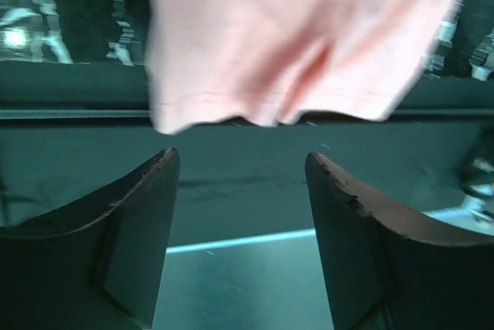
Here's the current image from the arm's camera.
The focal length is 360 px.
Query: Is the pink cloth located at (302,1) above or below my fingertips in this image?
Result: Above
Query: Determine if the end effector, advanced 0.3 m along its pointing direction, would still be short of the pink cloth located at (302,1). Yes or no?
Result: No
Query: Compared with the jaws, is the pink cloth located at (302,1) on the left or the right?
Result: Right
